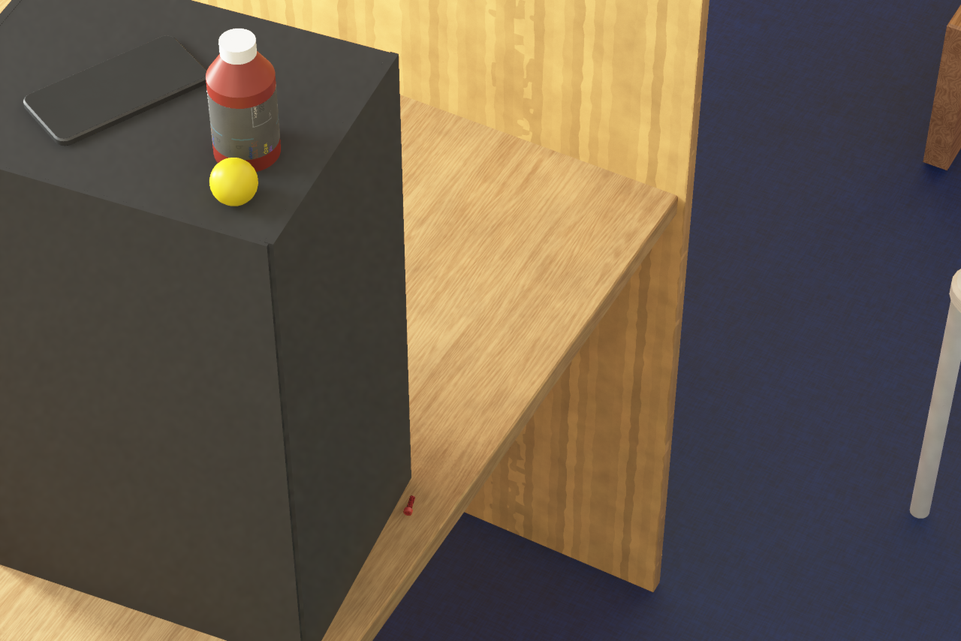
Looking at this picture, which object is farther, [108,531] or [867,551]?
[867,551]

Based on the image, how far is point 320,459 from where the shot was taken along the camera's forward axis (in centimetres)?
229.1

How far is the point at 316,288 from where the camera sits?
2147mm

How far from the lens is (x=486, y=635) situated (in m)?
3.381

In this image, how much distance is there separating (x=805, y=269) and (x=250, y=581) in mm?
1707

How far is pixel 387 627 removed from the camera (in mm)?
3391

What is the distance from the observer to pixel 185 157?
2090mm

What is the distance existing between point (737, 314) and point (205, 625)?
154.1cm

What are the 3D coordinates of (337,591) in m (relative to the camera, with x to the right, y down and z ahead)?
(-0.142, 0.269, 2.457)

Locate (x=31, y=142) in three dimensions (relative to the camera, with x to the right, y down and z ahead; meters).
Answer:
(-0.381, -0.151, 2.103)

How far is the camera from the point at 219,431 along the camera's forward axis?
221.5 centimetres

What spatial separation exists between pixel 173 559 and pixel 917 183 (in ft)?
6.420

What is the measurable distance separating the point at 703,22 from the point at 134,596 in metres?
0.877

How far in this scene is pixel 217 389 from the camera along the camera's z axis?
7.131 feet

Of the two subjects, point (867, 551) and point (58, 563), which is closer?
point (58, 563)

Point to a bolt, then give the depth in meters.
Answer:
(409, 506), 2.562 meters

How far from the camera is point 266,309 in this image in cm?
207.2

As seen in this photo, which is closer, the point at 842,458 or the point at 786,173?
the point at 842,458
